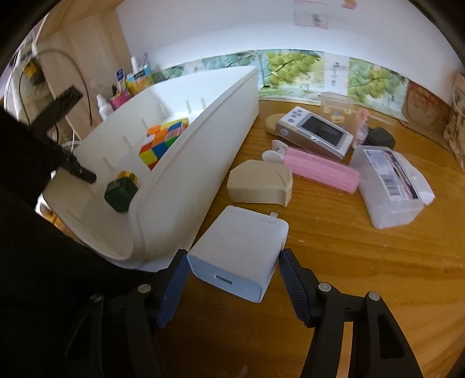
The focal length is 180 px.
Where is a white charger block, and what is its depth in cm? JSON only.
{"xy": [236, 253], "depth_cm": 10.6}
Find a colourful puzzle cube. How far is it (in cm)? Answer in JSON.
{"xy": [160, 138], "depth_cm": 17.7}
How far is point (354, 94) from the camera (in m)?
0.29
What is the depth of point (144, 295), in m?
0.06
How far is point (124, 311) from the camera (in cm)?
5.6
